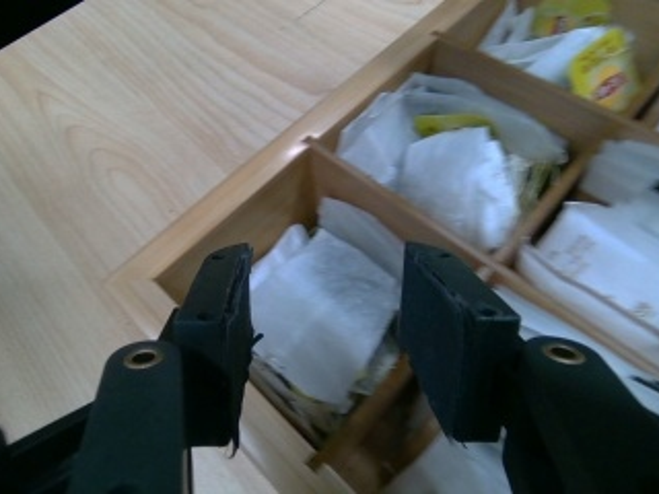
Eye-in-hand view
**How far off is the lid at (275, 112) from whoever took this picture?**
No lid in view, so I can't say.

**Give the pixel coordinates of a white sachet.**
(322, 309)

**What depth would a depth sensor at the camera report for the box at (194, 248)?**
13 cm

